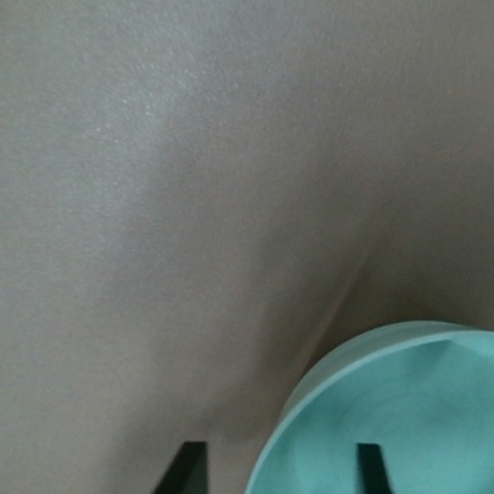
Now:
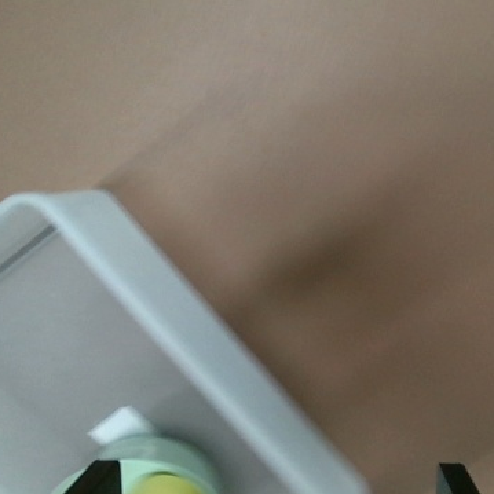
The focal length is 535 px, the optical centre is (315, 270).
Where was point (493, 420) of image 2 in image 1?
out of view
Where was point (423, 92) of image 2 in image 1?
out of view
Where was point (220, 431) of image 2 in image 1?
out of view
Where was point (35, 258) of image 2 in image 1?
out of view
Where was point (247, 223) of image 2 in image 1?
out of view
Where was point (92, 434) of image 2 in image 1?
out of view
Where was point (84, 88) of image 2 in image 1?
out of view
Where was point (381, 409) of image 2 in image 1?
out of view
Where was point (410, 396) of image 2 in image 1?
out of view
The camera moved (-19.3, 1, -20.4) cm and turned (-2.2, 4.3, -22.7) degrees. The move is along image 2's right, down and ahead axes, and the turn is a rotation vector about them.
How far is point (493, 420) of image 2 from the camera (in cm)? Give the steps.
In image 1: out of view, so can't triangulate
Estimated depth ≈ 40.2 cm
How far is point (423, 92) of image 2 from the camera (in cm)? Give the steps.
In image 1: out of view, so can't triangulate
Estimated depth ≈ 33.0 cm
